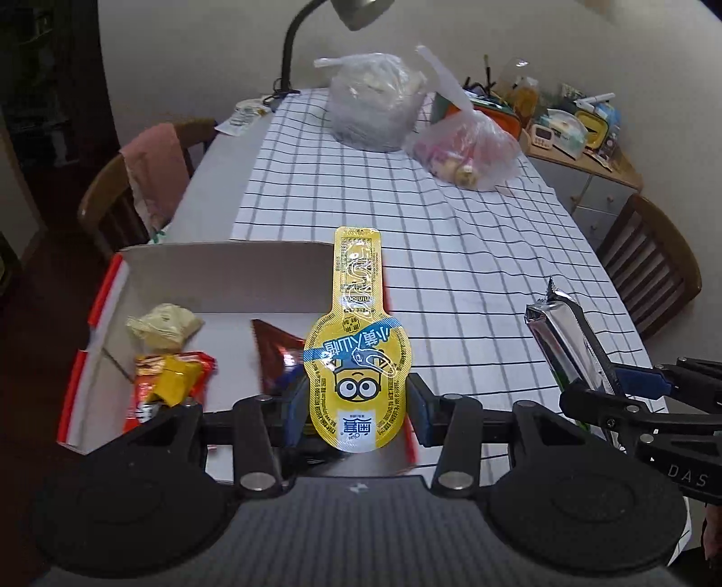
- distance camera the red-and-yellow packet at (145,388)
- 27.6 cm
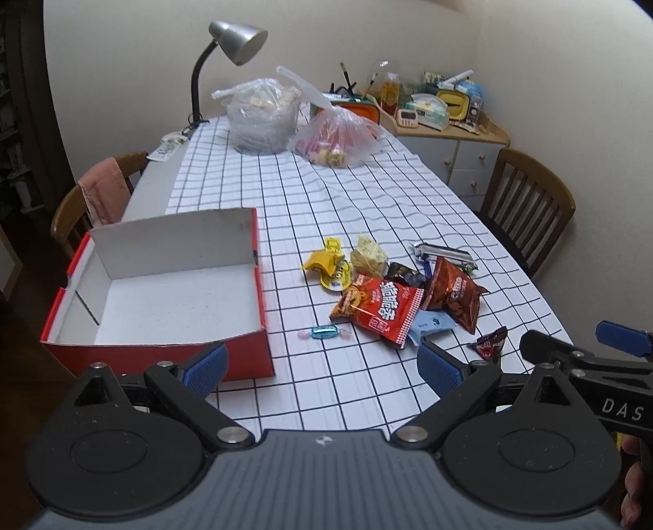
- distance camera the red box at (163,285)
- 44.3 cm
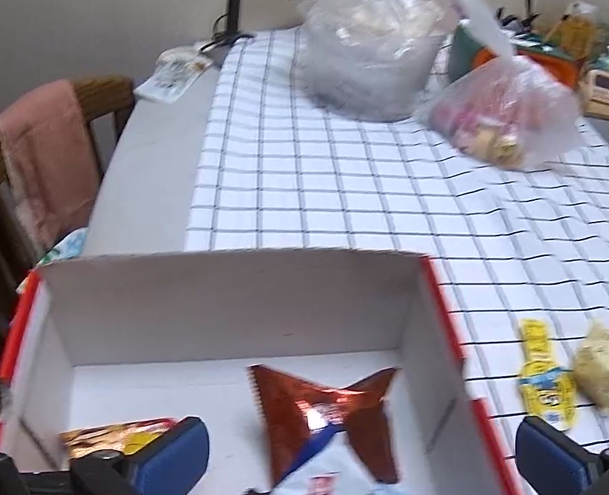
- distance camera the tablecloth at (437,201)
- 59.4 cm
